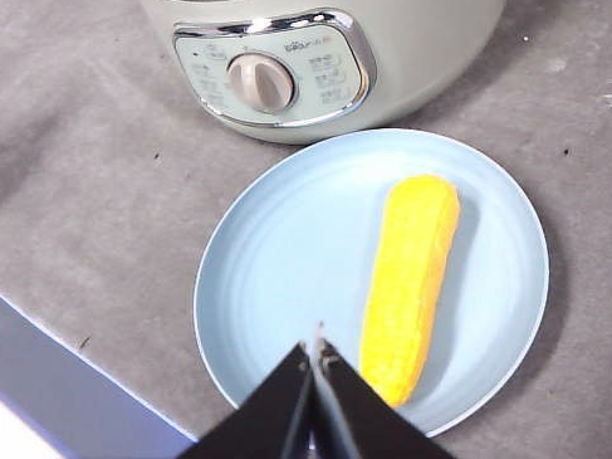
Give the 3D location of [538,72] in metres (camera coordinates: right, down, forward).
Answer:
(0.156, -0.105, 0.382)

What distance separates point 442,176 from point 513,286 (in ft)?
0.273

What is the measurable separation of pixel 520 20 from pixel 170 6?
248 mm

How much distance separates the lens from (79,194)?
0.460 metres

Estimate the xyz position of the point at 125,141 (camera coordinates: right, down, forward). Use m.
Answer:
(-0.151, -0.073, 0.479)

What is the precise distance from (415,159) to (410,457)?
0.294 m

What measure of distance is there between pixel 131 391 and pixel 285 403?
280 millimetres

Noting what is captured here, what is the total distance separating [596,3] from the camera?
1.309 feet

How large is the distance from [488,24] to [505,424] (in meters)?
0.243

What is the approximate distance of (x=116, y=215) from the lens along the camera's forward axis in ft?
1.424

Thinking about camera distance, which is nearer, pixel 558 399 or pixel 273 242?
pixel 558 399

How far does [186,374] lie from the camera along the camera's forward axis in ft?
1.118

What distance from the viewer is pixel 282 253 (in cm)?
36.3

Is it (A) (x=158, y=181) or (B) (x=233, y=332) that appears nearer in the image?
(B) (x=233, y=332)

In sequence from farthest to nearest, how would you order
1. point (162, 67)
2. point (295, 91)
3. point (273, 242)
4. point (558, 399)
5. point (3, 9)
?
point (3, 9) > point (162, 67) > point (273, 242) > point (295, 91) > point (558, 399)

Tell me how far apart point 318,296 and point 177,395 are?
0.335 ft

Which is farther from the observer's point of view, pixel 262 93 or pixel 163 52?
pixel 163 52

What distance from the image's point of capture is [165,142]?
46.3 centimetres

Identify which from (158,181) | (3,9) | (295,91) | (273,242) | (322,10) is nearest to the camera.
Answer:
(322,10)

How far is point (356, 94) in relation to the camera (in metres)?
0.336

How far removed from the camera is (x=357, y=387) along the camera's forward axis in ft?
0.342

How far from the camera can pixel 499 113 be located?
0.374 meters

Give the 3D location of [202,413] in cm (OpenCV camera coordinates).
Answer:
(-5.9, 10.6, 32.4)
